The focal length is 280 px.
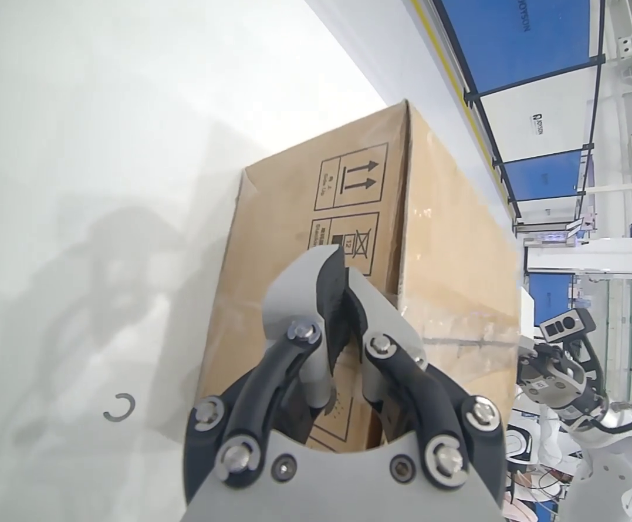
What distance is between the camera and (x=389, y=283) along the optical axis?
0.131 meters

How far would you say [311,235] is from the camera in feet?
0.559

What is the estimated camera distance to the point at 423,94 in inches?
78.69

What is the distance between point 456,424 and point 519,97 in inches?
142.07

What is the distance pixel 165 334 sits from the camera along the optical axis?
21.1cm

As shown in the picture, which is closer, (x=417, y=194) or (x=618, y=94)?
(x=417, y=194)

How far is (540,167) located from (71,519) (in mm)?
4863

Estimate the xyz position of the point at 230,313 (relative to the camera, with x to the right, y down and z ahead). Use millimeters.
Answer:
(-63, 39, 213)

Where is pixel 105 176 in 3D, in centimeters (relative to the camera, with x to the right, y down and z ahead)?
(-13.4, -5.4, 18.7)

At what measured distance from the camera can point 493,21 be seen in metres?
1.949

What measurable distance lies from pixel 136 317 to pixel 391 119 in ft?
0.673

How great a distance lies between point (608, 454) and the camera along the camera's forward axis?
0.282 m

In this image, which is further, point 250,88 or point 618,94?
point 618,94

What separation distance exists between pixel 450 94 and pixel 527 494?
3.249 metres

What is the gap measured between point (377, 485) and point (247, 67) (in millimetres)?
309

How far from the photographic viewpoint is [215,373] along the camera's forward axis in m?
0.209

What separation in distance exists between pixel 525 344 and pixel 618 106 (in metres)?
5.909

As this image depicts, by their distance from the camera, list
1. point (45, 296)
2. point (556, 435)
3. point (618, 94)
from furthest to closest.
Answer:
point (618, 94)
point (556, 435)
point (45, 296)

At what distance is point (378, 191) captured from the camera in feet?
0.474

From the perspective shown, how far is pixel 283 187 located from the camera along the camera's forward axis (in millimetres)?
202

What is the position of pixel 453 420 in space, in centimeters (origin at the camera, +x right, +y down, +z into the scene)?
(3.3, 3.8, 6.2)

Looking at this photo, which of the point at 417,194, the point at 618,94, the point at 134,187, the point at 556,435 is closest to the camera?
the point at 417,194

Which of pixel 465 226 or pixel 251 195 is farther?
pixel 251 195
